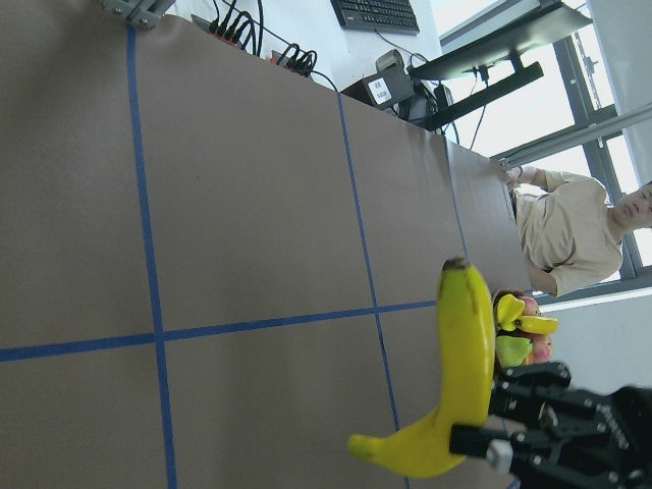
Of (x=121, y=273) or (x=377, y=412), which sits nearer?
(x=121, y=273)

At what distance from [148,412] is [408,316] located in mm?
513

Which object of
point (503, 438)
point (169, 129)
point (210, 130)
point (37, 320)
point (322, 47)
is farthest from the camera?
point (322, 47)

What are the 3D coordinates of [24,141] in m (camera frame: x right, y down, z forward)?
(-0.281, -0.098, 0.440)

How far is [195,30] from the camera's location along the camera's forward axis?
2.083 ft

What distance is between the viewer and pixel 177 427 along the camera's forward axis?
483mm

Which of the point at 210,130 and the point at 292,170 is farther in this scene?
the point at 292,170

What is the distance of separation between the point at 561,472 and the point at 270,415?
1.138 ft

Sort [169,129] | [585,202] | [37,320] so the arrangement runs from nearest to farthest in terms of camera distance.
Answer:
1. [37,320]
2. [169,129]
3. [585,202]

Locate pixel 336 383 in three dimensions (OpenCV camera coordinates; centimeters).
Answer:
(1.5, 19.6, 67.6)

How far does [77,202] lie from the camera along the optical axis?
18.25 inches

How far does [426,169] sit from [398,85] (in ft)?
0.786

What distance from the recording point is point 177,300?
52.0 cm

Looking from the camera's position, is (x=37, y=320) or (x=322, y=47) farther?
(x=322, y=47)

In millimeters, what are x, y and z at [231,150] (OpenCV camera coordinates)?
(-126, -129, 634)

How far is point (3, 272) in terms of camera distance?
40.1cm

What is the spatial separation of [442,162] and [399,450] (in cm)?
85.2

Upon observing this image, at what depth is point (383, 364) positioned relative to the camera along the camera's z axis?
77.0 cm

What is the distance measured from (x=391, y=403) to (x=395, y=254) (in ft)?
0.878

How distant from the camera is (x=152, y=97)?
55.9 centimetres

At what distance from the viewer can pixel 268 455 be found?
55.8 cm

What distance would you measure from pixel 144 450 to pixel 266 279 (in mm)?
248

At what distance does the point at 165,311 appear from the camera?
505mm
